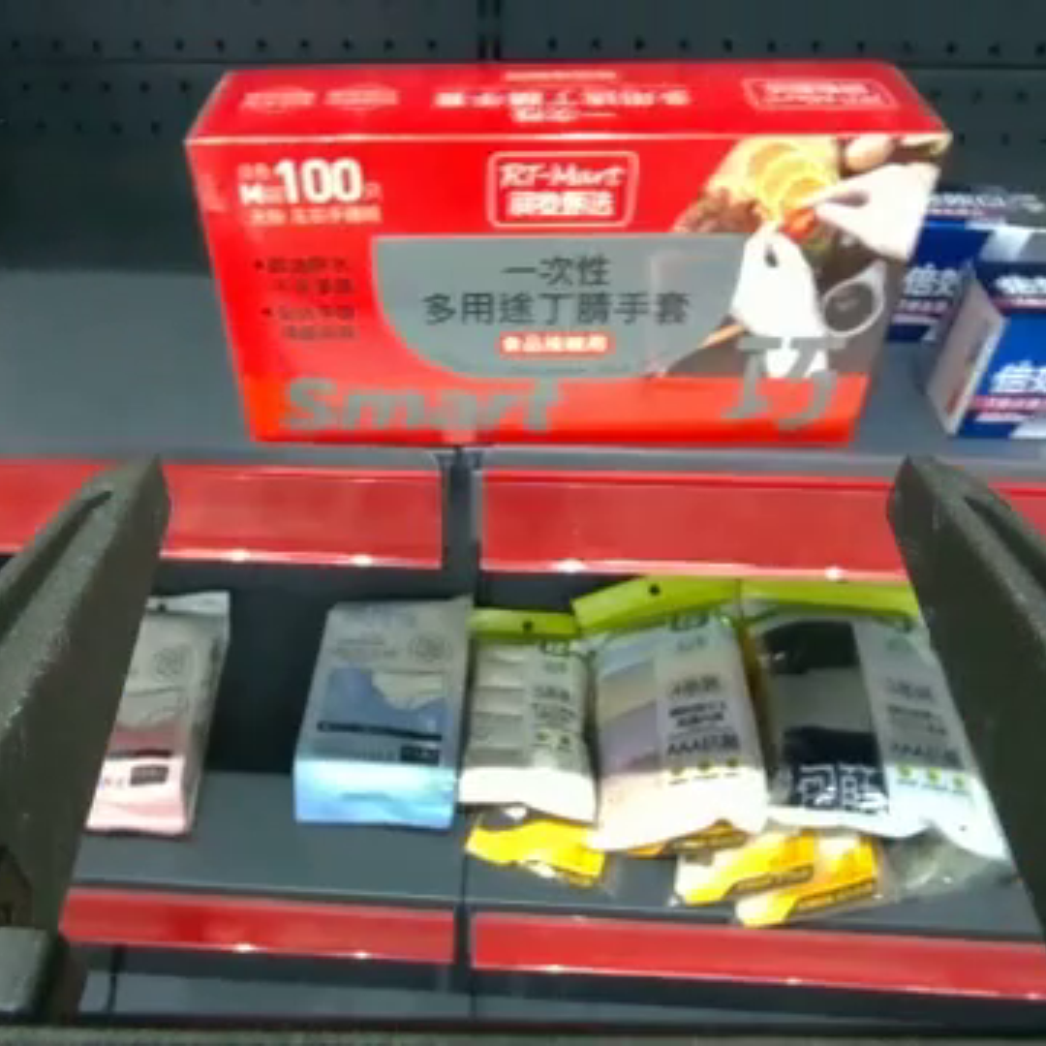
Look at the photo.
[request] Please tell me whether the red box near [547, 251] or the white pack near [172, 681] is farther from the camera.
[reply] That would be the white pack.
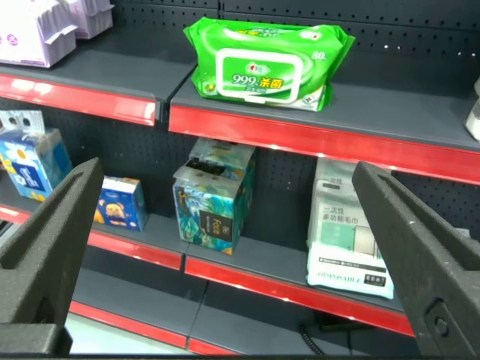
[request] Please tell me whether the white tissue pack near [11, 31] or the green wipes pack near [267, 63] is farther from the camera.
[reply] That would be the white tissue pack.
